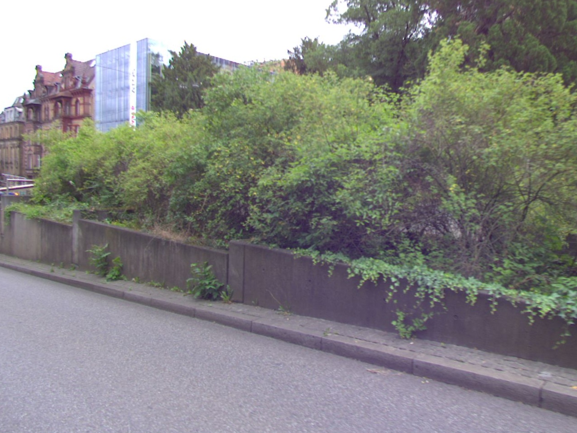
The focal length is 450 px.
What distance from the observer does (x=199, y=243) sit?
770cm

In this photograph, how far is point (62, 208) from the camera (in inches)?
547

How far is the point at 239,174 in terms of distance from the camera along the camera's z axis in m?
7.42

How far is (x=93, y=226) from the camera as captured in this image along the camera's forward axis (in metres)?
10.6

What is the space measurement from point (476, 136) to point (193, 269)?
4.79 metres

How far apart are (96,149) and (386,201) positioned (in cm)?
967

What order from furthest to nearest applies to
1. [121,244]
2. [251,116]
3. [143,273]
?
[121,244], [143,273], [251,116]

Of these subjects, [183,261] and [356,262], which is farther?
[183,261]

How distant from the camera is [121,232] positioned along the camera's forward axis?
9.56 meters

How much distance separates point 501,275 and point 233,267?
3790 mm

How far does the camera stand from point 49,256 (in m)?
12.7

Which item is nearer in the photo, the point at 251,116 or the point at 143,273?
the point at 251,116

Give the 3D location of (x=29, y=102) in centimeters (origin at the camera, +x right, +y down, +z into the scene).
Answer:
(-4278, -1854, 8075)

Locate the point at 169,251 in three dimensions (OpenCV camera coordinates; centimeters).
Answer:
(-202, 59, 812)

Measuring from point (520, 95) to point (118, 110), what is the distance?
181 ft

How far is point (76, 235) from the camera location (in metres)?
11.3

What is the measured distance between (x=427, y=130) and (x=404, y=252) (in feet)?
5.69

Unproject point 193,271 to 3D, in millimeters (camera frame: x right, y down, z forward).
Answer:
(-1512, 864, 7569)

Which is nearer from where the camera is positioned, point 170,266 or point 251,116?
point 251,116

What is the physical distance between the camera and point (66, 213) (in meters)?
12.1

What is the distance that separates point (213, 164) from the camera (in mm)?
7358

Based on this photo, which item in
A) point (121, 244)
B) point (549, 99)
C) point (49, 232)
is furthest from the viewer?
point (49, 232)

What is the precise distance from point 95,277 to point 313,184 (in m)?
5.91
